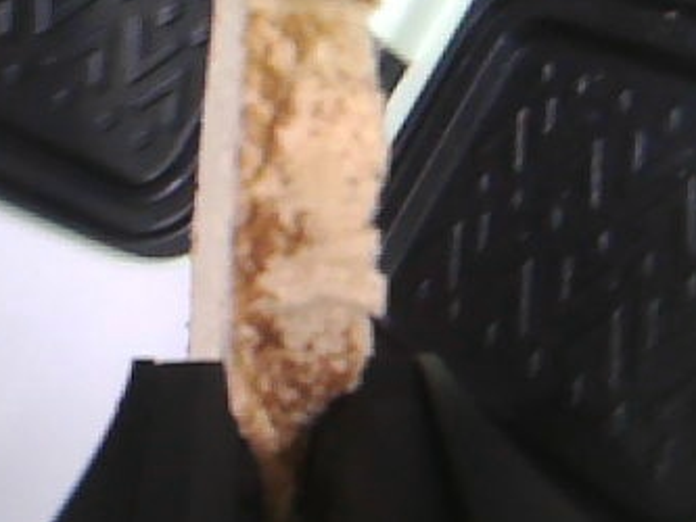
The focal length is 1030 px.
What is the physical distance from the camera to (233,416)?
107 mm

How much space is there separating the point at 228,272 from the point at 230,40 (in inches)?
0.96

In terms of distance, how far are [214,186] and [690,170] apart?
0.150 metres

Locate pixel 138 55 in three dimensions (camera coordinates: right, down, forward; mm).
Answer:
(-56, -55, 270)

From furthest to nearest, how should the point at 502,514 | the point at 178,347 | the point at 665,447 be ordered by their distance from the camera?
the point at 178,347
the point at 665,447
the point at 502,514

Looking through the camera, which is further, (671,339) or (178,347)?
(178,347)

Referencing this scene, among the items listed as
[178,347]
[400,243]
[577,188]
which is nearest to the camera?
[577,188]

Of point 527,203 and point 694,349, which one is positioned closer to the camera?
point 694,349

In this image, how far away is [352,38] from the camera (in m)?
0.098

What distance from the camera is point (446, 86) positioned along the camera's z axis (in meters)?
0.295

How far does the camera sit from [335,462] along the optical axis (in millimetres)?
102

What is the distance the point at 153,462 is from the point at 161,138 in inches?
7.48

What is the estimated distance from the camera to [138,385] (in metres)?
0.116

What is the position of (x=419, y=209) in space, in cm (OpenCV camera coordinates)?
(2.0, -1.4, 29.0)

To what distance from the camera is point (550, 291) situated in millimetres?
259

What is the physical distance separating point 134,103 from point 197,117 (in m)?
0.020

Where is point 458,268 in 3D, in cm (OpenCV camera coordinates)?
(2.9, 0.2, 27.7)

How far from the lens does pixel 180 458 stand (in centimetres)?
10.2

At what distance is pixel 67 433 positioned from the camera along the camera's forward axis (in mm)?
443

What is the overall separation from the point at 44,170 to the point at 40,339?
8.99 inches

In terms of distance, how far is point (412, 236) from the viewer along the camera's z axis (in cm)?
28.9

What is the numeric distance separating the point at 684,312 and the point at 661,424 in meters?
0.025

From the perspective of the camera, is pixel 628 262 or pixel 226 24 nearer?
pixel 226 24
